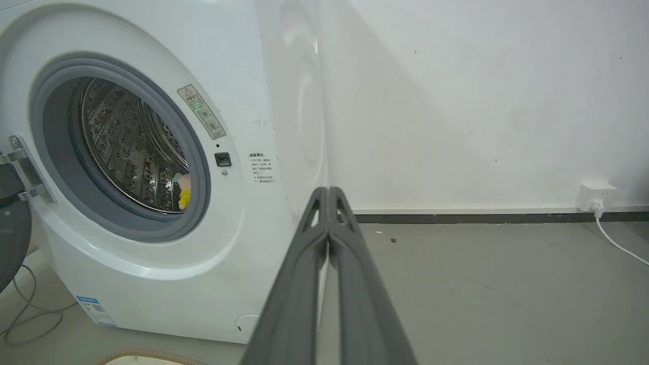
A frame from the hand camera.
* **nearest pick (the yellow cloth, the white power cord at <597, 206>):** the yellow cloth
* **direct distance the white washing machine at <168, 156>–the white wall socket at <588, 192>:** 1397 mm
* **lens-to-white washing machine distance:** 792 mm
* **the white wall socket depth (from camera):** 801 mm
